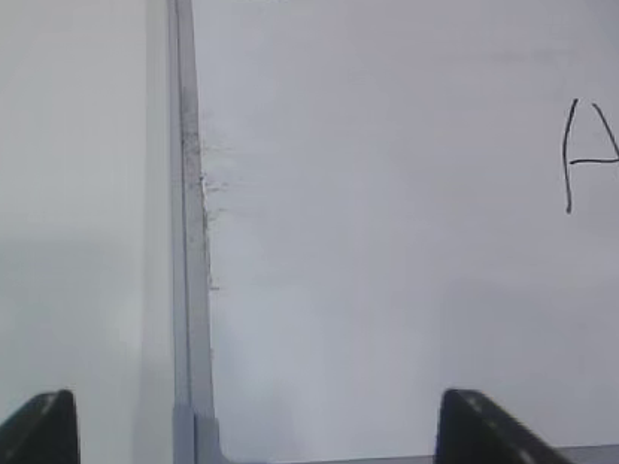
Now determine: the surface at (44, 163) or the surface at (349, 334), which is farther from the camera?

The surface at (44, 163).

Now determine: the surface at (555, 445) or the surface at (275, 93), which is farther from the camera?

The surface at (275, 93).

Now determine: the surface at (472, 191) or the surface at (193, 354), which is farther from the camera?

The surface at (472, 191).

how far is the surface at (555, 445) from the surface at (193, 354) in real life
Use centimeters. Roughly is fine. Don't use digits.

Sixteen centimetres.

Find the distance between the surface at (582, 276) and the camera. Use centimeters. Roughly is fine. Don't use digits.

Thirty-eight centimetres.

I'm wondering how far the surface at (349, 334) is from the surface at (582, 276). Use centimeters. Roughly is fine. Don't use digits.

Twelve centimetres.

how far apart the surface at (275, 93) and the surface at (472, 191)
Use centimeters. Roughly is fine. Don't use digits.

Thirteen centimetres.

